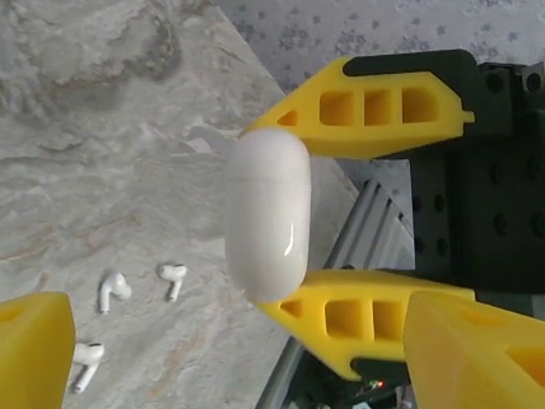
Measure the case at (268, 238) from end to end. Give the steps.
True size ≈ 4.4 cm
Edge pixels: (268, 128), (268, 303)
Apparent size = 303 − 128 = 175 px
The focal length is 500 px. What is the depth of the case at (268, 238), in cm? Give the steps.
Depth = focal length × true size ÷ apparent size = 500 × 4.4 ÷ 175 = 12.6 cm
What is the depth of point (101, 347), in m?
0.344
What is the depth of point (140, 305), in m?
0.395
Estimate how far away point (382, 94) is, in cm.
14.9
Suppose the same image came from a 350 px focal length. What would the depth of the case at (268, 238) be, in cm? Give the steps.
Depth = focal length × true size ÷ apparent size = 350 × 4.4 ÷ 175 = 8.8 cm
